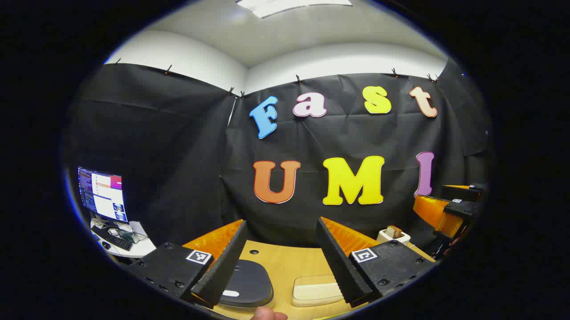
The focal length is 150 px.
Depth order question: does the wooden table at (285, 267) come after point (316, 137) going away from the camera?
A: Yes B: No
B: No
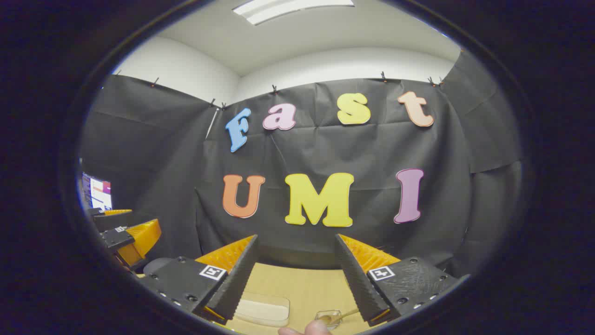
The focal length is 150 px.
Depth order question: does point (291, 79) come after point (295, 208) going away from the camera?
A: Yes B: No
A: Yes
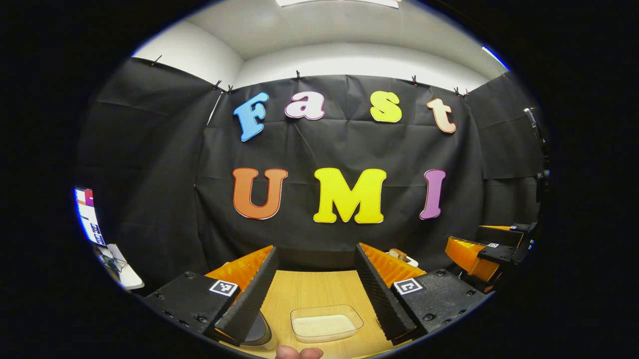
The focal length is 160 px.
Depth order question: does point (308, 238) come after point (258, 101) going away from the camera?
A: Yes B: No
B: No
